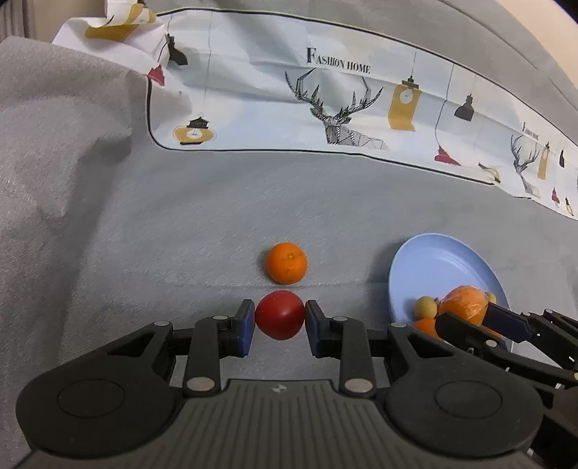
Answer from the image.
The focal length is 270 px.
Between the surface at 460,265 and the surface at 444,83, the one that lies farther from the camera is the surface at 444,83.
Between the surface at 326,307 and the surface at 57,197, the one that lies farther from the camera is the surface at 326,307.
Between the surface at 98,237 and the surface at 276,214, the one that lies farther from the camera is the surface at 276,214.
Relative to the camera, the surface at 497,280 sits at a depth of 270 millimetres.
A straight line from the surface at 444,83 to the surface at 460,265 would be 390 millimetres long.
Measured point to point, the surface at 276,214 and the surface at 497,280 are 307 millimetres apart.
